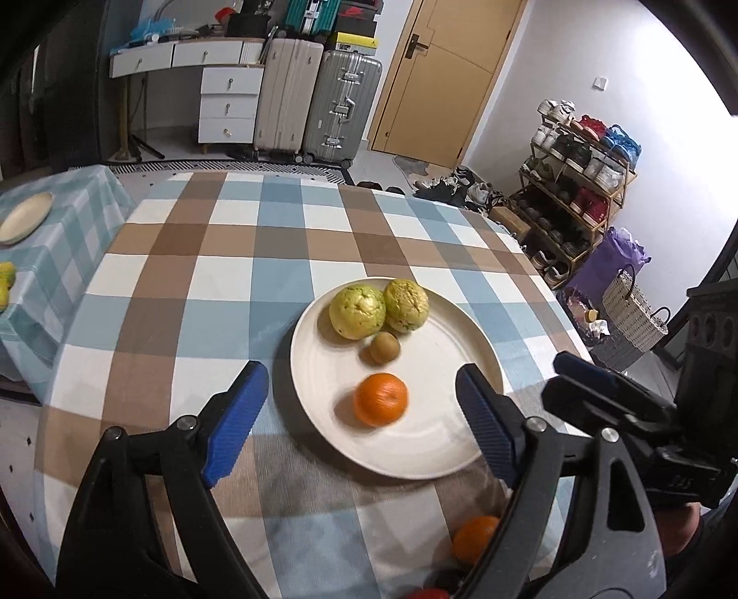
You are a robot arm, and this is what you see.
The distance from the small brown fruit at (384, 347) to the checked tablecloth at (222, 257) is 20 centimetres.
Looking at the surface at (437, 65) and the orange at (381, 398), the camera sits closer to the orange at (381, 398).
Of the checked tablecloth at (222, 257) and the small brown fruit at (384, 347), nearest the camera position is the small brown fruit.
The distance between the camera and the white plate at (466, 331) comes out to 29 centimetres.
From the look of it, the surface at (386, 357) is 23 centimetres from the camera.
